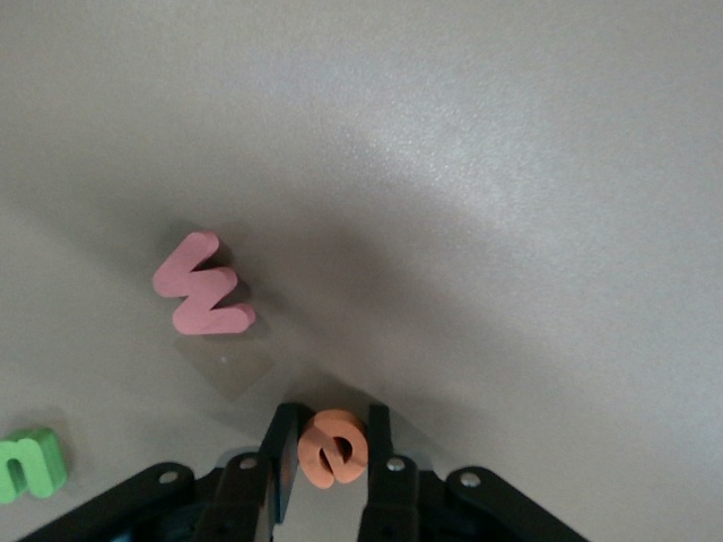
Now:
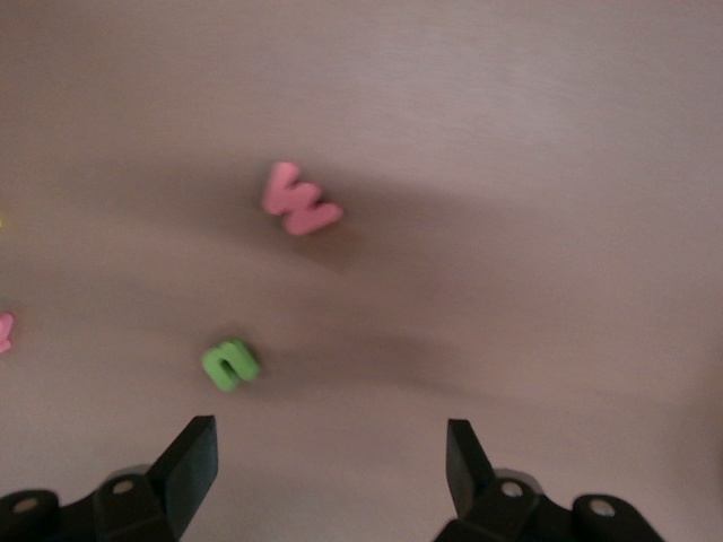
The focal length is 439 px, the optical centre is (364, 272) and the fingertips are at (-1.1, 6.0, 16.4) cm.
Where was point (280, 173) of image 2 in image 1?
[189, 246]
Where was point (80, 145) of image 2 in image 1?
out of view
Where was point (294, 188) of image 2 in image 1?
[201, 272]
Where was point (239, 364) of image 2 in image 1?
[35, 471]
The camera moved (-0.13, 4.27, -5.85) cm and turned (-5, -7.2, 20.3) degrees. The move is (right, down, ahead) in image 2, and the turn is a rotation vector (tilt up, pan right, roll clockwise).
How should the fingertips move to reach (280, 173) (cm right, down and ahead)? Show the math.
In image 1: (189, 246)
Lens distortion: small
With the camera's turn undone = (189, 246) rotated by (5, 7.2, -20.3) degrees = (244, 261)
Disparity in y = 261 - 173 = 88 px
Pixels from centre = 261 - 272 = -11 px
Depth = (focal length * move down - pixels from centre * move ahead) / disparity = (439 * 4.27 - (-11) * (-5.85)) / 88 = (1874.53 - 64.35) / 88 = 1810.18 / 88 = 20.6 cm
Right of the camera = (x - centre x) * depth / focal length = (280 - 364) * 20.6 / 439 = -3.9 cm
Down from the camera = (y - centre y) * depth / focal length = (173 - 272) * 20.6 / 439 = -4.6 cm
From the fingertips = (right, down, depth) - fingertips = (-3.9, -4.6, 20.6) - (-1.1, 6.0, 16.4) = (-2.8, -10.6, 4.2) cm
Between the fingers? no
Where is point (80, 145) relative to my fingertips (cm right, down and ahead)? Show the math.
In image 1: out of view, so can't triangulate
Estimated depth ≈ 21.7 cm
Right of the camera ≈ -14.2 cm
Down from the camera ≈ -6.4 cm
From the fingertips = (right, down, depth) - fingertips = (-14.2, -6.4, 21.7) - (-1.1, 6.0, 16.4) = (-13.1, -12.4, 5.3) cm
Between the fingers? no
